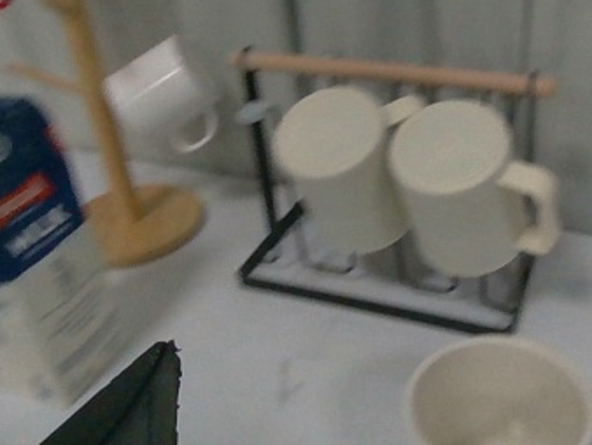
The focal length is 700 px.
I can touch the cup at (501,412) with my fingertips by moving 6.3 centimetres to the right, 25.0 centimetres down and 21.4 centimetres forward.
